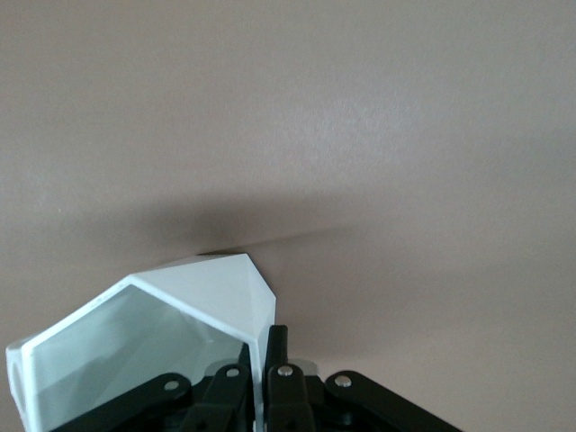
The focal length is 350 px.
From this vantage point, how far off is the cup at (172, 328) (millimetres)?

~189 millimetres

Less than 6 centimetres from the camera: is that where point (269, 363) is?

no

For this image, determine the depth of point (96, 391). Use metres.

~0.147 metres

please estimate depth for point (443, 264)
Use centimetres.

~20.5 centimetres

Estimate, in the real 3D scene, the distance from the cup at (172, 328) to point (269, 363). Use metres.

~0.084 metres

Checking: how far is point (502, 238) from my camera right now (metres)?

~0.202 metres

